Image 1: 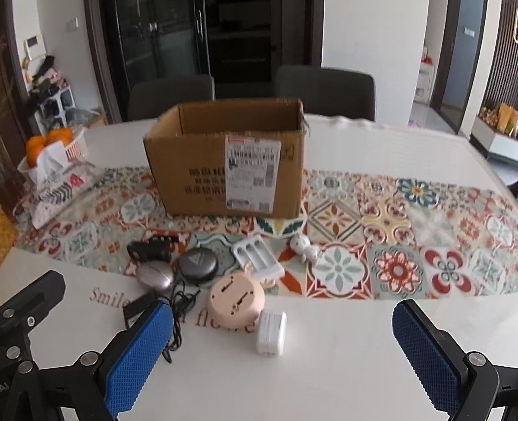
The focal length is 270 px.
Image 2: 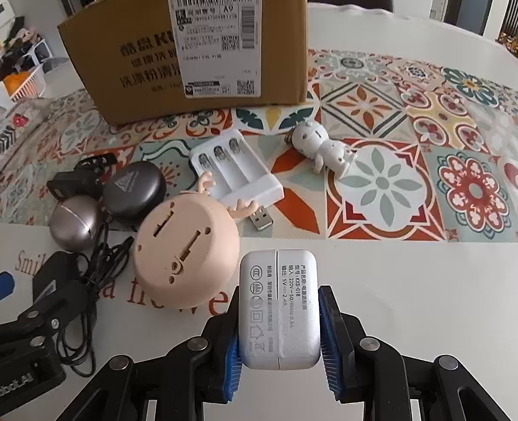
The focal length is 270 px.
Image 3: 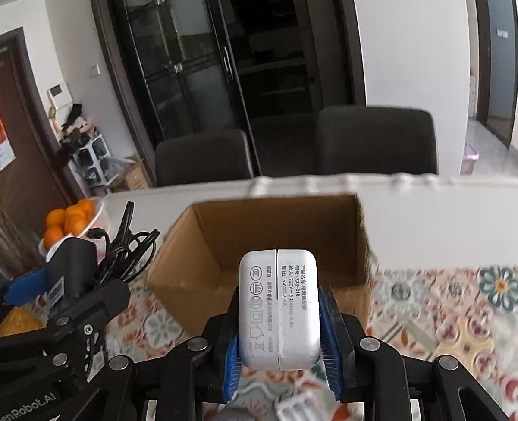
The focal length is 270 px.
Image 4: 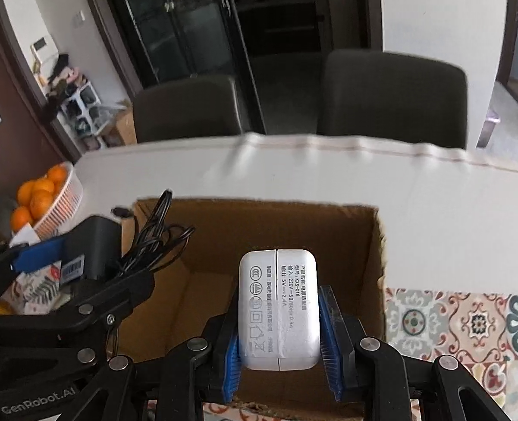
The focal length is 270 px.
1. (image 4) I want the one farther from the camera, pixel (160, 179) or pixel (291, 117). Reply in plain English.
Ranking pixel (160, 179) and pixel (291, 117) by depth, the farther comes out as pixel (291, 117).
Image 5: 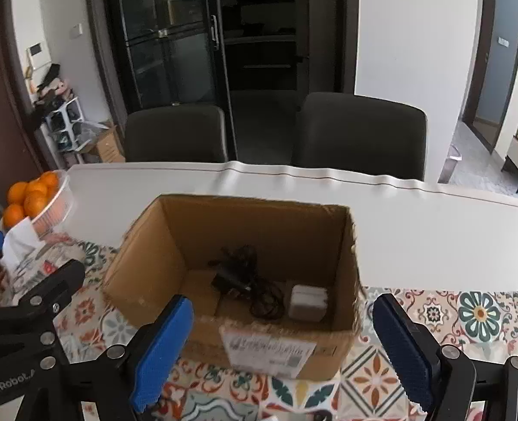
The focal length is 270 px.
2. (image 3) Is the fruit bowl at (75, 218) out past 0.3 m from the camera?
yes
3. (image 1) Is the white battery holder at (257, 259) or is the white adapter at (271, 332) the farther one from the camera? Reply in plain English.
Of the white battery holder at (257, 259) and the white adapter at (271, 332), the one farther from the camera is the white battery holder.
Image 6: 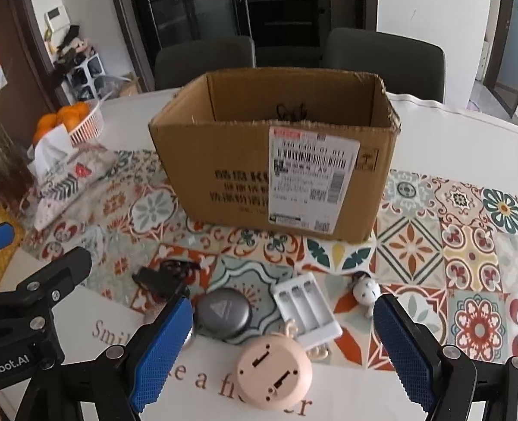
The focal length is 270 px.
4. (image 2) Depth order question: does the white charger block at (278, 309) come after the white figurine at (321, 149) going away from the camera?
no
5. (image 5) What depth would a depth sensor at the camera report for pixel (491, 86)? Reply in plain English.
Seen from the camera, pixel (491, 86) lies at a depth of 2.16 m.
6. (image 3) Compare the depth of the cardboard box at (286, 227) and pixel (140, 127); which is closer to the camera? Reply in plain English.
In the depth comparison of the cardboard box at (286, 227) and pixel (140, 127), the closer one is the cardboard box at (286, 227).
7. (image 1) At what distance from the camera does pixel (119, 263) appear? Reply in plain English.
The camera sees pixel (119, 263) at a depth of 0.39 m.
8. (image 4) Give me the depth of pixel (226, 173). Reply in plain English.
The depth of pixel (226, 173) is 0.50 m.
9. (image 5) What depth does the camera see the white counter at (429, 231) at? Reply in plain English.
The distance between the camera and the white counter at (429, 231) comes out to 0.43 m.
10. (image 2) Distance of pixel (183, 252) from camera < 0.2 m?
yes
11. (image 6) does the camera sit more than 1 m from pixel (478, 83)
yes
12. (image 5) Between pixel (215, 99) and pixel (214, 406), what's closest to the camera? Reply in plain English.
Between pixel (215, 99) and pixel (214, 406), the one more in the foreground is pixel (214, 406).
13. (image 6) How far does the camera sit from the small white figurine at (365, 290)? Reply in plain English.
Looking through the camera, the small white figurine at (365, 290) is about 0.24 m away.
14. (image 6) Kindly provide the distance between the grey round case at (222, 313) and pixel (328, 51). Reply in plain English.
The estimated distance from pixel (328, 51) to the grey round case at (222, 313) is 0.77 m.
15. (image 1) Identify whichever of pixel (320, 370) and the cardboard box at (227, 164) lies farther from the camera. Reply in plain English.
Seen from the camera, of pixel (320, 370) and the cardboard box at (227, 164) the further one is the cardboard box at (227, 164).
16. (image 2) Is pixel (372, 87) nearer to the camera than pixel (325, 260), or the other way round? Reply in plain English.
The nearer to the camera, of pixel (325, 260) and pixel (372, 87), is pixel (325, 260).
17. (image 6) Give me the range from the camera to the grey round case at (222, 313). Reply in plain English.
The range from the camera to the grey round case at (222, 313) is 0.25 m.
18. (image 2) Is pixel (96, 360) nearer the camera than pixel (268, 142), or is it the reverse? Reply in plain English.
In the depth comparison of pixel (96, 360) and pixel (268, 142), the closer one is pixel (96, 360).
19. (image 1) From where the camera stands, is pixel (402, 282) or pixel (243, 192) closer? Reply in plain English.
Checking pixel (402, 282) against pixel (243, 192), the one with less depth is pixel (402, 282).
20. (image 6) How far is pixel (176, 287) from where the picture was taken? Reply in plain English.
Seen from the camera, pixel (176, 287) lies at a depth of 0.27 m.
